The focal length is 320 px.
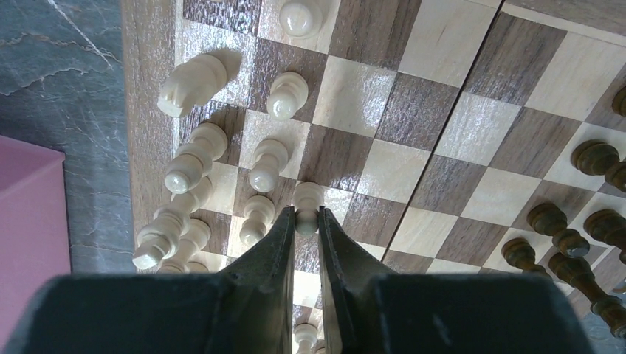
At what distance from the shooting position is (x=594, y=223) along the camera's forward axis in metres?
0.162

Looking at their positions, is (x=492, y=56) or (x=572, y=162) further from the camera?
(x=572, y=162)

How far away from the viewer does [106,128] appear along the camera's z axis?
17.7 cm

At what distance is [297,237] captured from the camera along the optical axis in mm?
178

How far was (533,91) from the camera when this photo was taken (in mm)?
134

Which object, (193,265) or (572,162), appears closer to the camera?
(572,162)

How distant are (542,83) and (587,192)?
68mm

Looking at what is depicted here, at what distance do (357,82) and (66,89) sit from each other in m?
0.153

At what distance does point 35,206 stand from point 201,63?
0.448 feet

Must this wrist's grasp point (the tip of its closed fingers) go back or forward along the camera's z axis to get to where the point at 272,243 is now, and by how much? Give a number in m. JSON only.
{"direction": "back", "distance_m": 0.049}

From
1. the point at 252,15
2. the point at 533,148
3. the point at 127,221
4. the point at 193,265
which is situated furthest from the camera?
the point at 127,221

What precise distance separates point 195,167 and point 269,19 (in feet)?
0.213

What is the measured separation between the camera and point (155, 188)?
0.167 m

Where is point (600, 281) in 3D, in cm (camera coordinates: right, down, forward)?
(17.3, 6.2, 18.8)

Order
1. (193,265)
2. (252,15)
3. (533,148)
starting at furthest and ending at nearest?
(193,265) > (533,148) > (252,15)

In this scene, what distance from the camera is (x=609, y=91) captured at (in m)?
0.133

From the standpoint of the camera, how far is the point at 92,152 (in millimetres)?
185

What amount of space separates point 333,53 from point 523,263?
0.477 ft

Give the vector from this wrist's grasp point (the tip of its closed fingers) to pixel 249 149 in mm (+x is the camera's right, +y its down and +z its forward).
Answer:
(-28, -31, 3)

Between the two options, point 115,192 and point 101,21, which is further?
point 115,192

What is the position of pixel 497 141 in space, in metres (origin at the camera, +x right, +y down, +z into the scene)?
(0.086, -0.017, 0.146)

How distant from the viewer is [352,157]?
15.3 cm

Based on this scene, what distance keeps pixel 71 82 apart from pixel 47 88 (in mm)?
15

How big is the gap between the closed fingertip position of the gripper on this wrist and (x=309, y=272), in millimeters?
58

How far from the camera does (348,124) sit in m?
0.144

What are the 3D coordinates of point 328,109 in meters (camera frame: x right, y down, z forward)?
(0.008, -0.030, 0.141)

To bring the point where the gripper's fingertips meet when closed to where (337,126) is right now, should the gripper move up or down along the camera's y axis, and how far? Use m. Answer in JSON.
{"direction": "up", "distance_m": 0.041}
